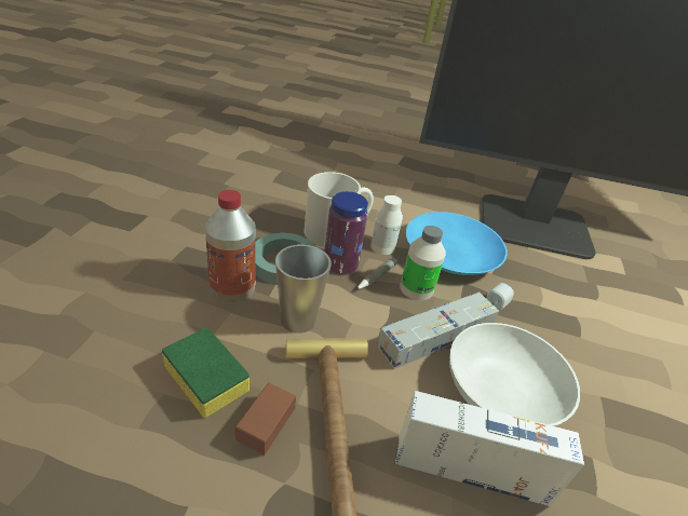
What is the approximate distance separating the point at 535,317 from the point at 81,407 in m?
0.658

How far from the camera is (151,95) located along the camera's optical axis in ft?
4.242

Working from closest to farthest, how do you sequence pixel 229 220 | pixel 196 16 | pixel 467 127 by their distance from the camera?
pixel 229 220
pixel 467 127
pixel 196 16

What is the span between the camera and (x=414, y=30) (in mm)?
2240

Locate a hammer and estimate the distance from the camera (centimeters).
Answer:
(333, 411), 56.8 centimeters

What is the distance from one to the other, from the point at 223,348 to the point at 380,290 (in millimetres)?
282

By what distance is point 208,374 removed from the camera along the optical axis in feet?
1.898

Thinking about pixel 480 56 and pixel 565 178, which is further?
pixel 565 178

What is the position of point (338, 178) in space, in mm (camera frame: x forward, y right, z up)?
(871, -10, 144)

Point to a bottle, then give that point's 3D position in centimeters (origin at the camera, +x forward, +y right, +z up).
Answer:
(423, 265), at (73.3, 12.2, -1.1)

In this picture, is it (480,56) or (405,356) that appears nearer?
(405,356)

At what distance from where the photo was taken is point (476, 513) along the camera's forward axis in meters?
0.520

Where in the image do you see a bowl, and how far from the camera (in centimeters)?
[513,374], 67.4 centimeters

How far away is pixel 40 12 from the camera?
1764 millimetres

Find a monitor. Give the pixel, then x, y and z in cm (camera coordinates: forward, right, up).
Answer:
[565, 103], at (84.0, 38.7, 27.1)

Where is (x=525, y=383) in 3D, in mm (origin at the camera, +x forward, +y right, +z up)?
(663, 250, -174)

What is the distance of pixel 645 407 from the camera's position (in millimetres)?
661

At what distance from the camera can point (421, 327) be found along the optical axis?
67.4 centimetres

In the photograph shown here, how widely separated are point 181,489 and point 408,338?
32.7cm

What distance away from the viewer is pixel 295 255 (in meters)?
0.675

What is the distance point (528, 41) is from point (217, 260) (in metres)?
0.616
